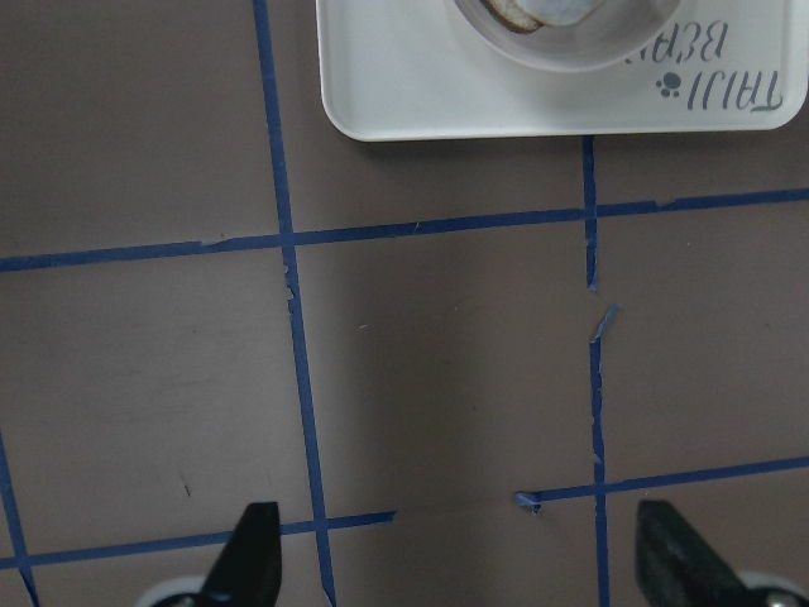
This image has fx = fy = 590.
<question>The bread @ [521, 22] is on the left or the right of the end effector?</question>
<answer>right</answer>
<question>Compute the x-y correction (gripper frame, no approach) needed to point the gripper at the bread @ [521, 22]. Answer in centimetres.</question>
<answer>right 7.0 and up 23.6</answer>
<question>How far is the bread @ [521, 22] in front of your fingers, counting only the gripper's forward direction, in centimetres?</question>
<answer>30.7</answer>
